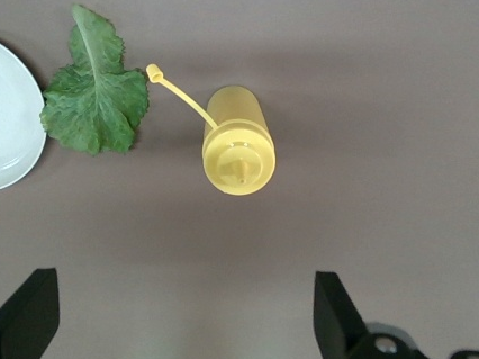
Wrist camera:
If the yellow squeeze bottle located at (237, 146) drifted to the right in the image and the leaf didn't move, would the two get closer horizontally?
No
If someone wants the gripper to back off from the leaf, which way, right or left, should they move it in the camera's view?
Right
